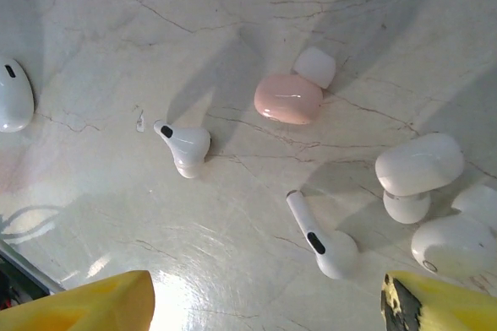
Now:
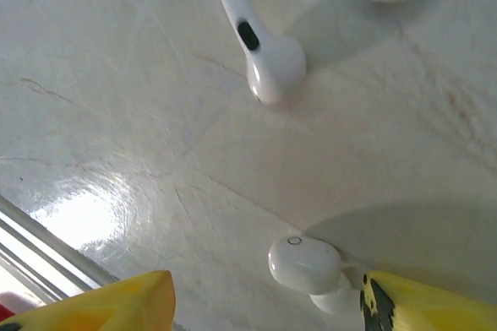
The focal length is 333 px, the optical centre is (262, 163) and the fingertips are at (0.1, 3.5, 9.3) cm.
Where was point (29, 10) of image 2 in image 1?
[146, 198]
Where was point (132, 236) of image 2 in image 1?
out of view
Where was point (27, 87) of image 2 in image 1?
[140, 246]
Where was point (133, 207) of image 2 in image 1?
out of view
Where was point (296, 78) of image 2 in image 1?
[352, 262]
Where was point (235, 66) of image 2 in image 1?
[305, 245]
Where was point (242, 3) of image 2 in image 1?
[309, 221]
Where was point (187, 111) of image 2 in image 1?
[270, 271]
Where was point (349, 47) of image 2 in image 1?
[387, 238]
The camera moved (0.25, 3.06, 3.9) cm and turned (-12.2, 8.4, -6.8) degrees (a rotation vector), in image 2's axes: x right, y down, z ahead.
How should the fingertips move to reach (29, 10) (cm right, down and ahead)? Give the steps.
In image 1: (146, 198)
Lens distortion: small
Without the rotation = (146, 198) rotated by (12.2, -8.4, 6.8) degrees = (88, 109)
Disparity in y = 109 - 10 = 99 px
Pixels from centre = 109 - 163 = -54 px
Depth = (focal length × move down - pixels from centre × move ahead) / disparity = (333 × 3.06 - (-54) × 3.9) / 99 = (1018.98 - (-210.6)) / 99 = 1229.58 / 99 = 12.4 cm
Right of the camera ≈ -8.8 cm
Down from the camera ≈ -5.8 cm
From the fingertips = (right, down, depth) - fingertips = (-8.8, -5.8, 12.4) - (0.1, 3.5, 9.3) = (-8.9, -9.3, 3.1) cm
Between the fingers? no
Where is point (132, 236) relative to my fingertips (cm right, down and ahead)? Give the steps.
In image 1: out of view, so can't triangulate
Depth ≈ 15.0 cm
Right of the camera = (x - centre x) × depth / focal length = (132 - 262) × 15.0 / 333 = -5.9 cm
Down from the camera = (y - centre y) × depth / focal length = (236 - 163) × 15.0 / 333 = 3.3 cm
From the fingertips = (right, down, depth) - fingertips = (-5.9, 3.3, 15.0) - (0.1, 3.5, 9.3) = (-6.0, -0.2, 5.7) cm
Between the fingers? no
